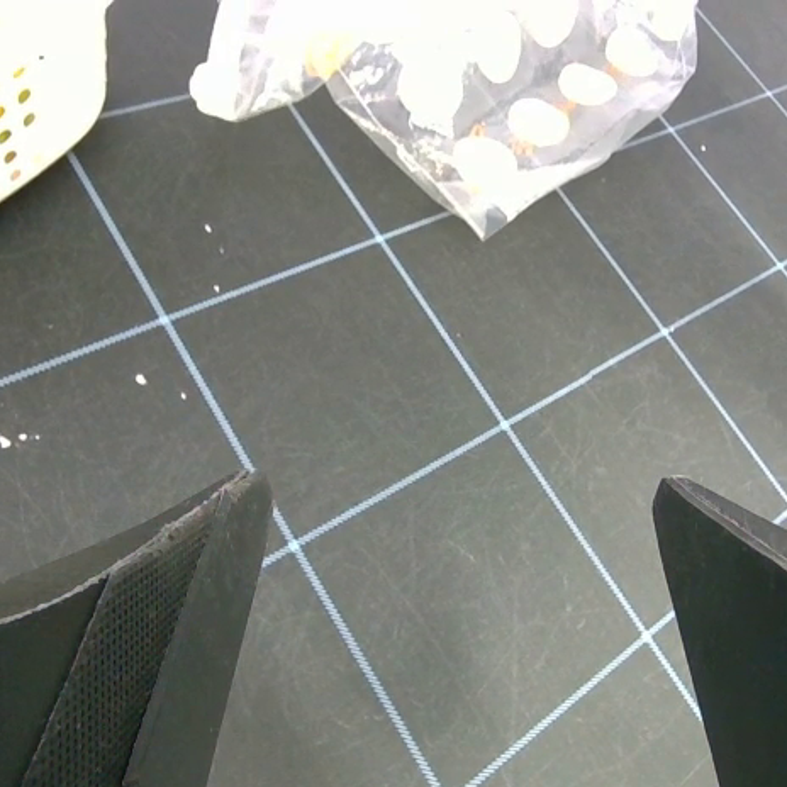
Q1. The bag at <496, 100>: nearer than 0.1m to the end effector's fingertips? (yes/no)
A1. no

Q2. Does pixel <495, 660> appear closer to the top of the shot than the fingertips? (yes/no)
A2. No.

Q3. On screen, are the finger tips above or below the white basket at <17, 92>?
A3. The finger tips appear below the white basket at <17, 92> in the frame.

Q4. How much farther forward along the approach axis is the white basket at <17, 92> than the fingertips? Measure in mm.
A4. Estimated 149mm.

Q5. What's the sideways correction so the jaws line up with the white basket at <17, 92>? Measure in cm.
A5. From here, 15.3cm left.

